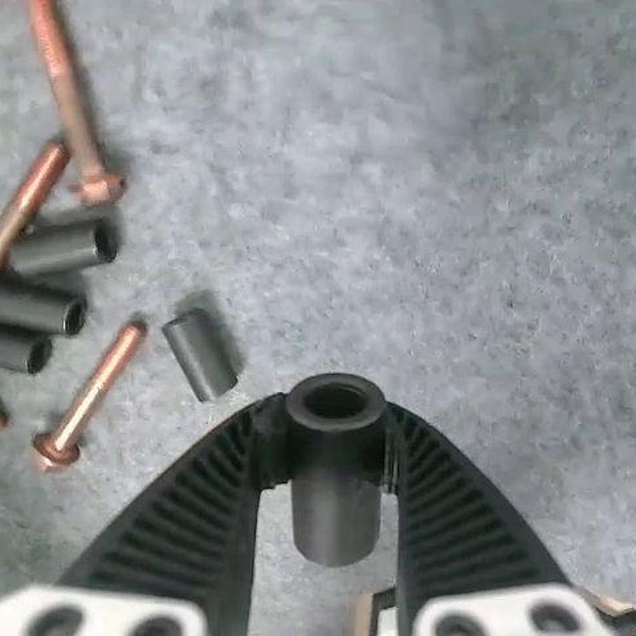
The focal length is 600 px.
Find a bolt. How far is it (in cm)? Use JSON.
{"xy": [54, 449], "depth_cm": 25.3}
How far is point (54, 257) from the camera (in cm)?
22.8
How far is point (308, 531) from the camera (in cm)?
13.2
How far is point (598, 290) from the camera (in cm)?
23.5
